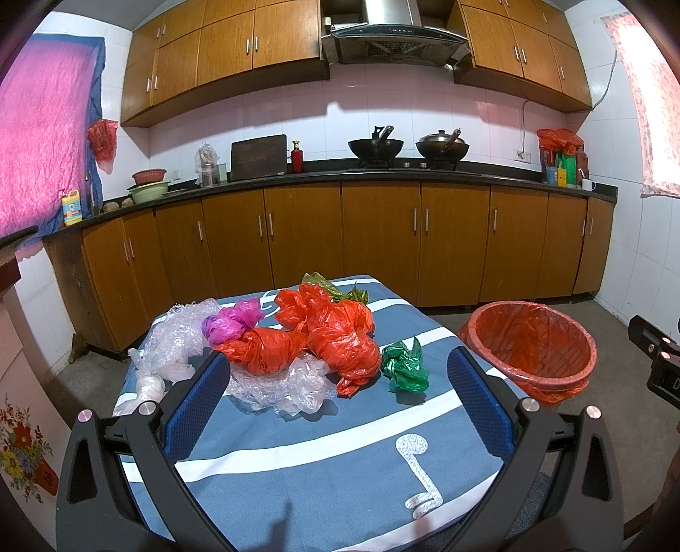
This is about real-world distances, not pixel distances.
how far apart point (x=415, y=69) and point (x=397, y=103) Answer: 329 millimetres
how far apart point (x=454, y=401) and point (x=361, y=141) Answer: 1292 millimetres
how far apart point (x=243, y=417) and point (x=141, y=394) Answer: 143 millimetres
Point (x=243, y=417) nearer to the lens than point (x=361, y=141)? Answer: yes
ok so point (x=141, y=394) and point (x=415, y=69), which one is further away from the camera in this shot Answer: point (x=415, y=69)
